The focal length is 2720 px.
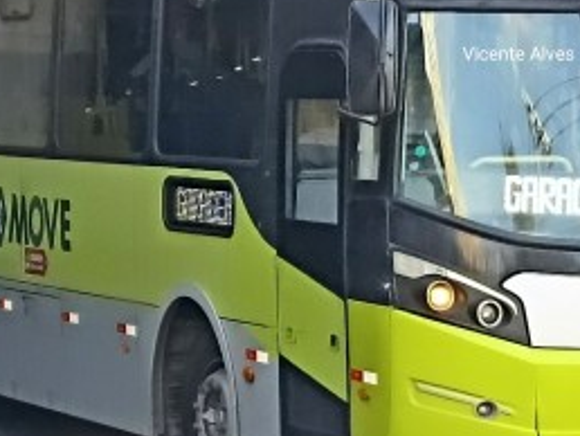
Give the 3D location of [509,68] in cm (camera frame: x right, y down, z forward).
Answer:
(93, -64, 1159)

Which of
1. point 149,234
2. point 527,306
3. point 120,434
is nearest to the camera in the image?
point 527,306

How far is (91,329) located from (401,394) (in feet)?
11.3

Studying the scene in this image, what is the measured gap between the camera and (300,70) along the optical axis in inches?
487

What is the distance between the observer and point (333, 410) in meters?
12.1

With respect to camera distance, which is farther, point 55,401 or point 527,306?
point 55,401

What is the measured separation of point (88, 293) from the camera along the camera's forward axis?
48.0ft

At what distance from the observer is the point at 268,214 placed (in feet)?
41.4

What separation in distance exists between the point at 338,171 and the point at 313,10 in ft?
2.63

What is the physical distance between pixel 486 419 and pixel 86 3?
432 cm

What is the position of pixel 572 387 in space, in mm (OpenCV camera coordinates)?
(1175, 707, 11372)

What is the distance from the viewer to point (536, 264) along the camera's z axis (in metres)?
11.4

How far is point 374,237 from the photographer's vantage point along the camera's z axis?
11.7m

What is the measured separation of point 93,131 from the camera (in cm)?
1455

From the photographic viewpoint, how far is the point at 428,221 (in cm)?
1153

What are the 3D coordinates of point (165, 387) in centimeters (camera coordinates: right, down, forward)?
(-63, 85, 1374)

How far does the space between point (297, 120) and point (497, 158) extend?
128 centimetres

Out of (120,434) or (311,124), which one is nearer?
(311,124)

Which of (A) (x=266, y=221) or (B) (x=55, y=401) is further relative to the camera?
(B) (x=55, y=401)

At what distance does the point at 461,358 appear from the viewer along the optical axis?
11425 mm

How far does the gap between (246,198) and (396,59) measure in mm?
1574

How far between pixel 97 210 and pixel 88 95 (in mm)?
645

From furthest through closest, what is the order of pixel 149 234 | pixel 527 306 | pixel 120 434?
pixel 120 434, pixel 149 234, pixel 527 306
